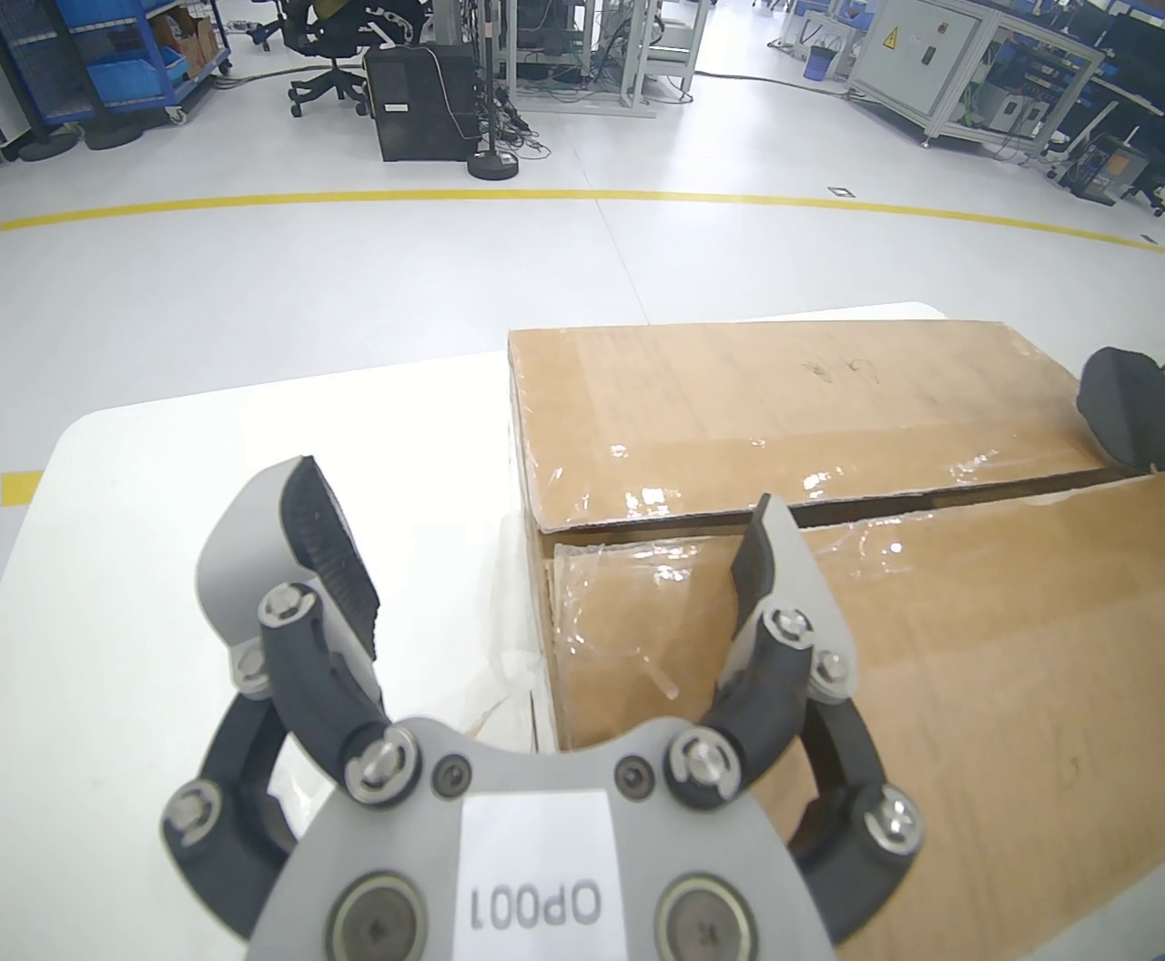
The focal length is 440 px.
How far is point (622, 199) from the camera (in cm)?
206.2
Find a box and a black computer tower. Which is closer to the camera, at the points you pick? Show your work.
Box: pixel (1008, 629), depth: about 12.2 cm
Black computer tower: pixel (422, 95), depth: about 195.0 cm
Depths: 12.2 < 195.0
Closer to the camera: box
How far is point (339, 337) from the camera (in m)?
1.39
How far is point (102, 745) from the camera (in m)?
0.23
